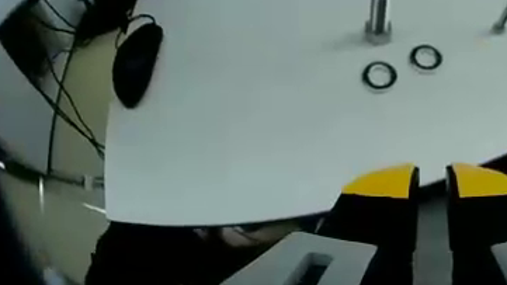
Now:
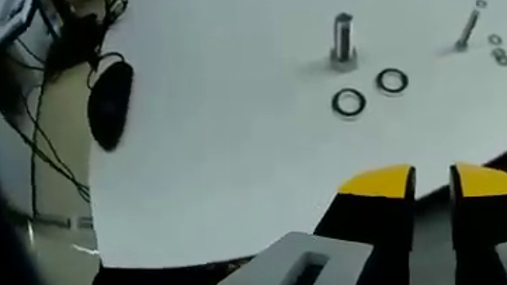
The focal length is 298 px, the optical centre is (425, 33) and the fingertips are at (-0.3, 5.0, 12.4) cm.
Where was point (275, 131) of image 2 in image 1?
[302, 100]
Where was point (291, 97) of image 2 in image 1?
[320, 68]
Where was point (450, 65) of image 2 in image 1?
[486, 47]
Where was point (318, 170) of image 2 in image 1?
[342, 142]
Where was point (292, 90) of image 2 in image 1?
[322, 61]
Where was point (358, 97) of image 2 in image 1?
[390, 70]
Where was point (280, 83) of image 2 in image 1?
[310, 53]
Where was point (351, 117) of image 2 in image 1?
[381, 90]
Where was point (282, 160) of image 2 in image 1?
[307, 130]
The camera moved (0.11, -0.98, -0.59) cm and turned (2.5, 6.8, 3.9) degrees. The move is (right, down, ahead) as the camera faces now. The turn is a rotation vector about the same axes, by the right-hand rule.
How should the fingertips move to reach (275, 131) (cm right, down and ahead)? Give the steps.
Match in image 1: (302, 100)
Lens distortion: too large to triangulate
Depth by eye ≈ 25.5 cm
Right of the camera ≈ -14.7 cm
Down from the camera ≈ 9.6 cm
Offset = (right, down, depth) − fingertips = (-14.7, 9.6, 25.5) − (-0.3, 5.0, 12.4) = (-14.4, 4.6, 13.1) cm
If I closed now, would that point be between the fingertips? no
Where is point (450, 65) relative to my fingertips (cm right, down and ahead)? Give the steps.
Match in image 1: (486, 47)
Lens distortion: small
With the camera's turn undone = (486, 47) rotated by (-2.5, -6.8, -3.9) degrees = (451, 57)
Shift in y = 57 − 65 = -8 px, too small to triangulate
Depth by eye ≈ 36.3 cm
Right of the camera = (x − centre x) × depth ÷ focal length = (450 − 425) × 36.3 ÷ 298 = 3.0 cm
Down from the camera = (y − centre y) × depth ÷ focal length = (65 − 33) × 36.3 ÷ 298 = 3.9 cm
Offset = (right, down, depth) − fingertips = (3.0, 3.9, 36.3) − (-0.3, 5.0, 12.4) = (3.3, -1.1, 23.9) cm
If I closed now, would that point be between the fingertips? no
